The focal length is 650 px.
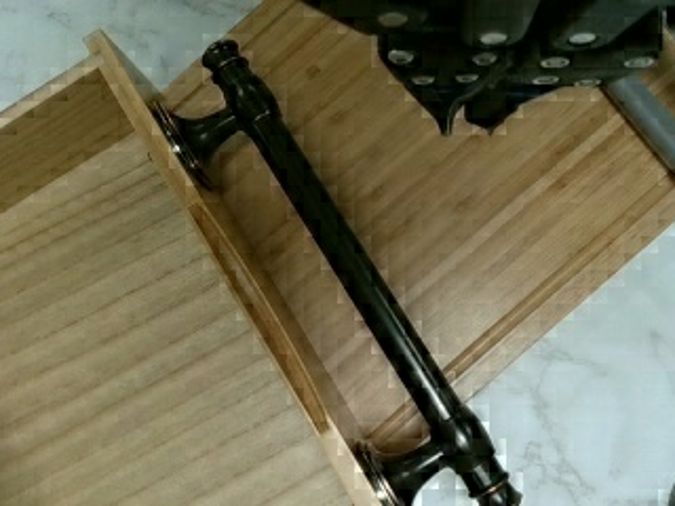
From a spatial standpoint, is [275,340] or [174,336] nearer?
[275,340]

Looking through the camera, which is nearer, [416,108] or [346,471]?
[346,471]

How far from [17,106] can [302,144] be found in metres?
0.174

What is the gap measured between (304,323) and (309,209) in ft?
0.292

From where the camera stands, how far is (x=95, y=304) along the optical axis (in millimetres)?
439

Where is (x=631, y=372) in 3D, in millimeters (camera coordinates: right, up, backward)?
(187, -76, -415)

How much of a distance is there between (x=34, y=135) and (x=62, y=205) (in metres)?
0.066

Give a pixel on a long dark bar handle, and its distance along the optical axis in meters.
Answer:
(346, 262), 0.374 meters

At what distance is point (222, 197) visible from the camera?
0.440 m

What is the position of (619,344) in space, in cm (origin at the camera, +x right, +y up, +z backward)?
(18.0, -5.9, -41.7)

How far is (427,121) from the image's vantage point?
0.439 meters

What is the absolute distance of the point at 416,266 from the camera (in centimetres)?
42.8

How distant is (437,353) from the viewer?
1.378 ft

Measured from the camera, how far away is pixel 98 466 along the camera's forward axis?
429mm

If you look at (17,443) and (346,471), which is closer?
(346,471)

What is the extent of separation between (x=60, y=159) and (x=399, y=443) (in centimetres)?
28.9

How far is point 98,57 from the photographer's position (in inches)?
14.79

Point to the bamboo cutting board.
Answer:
(473, 230)

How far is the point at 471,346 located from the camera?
1.374 feet
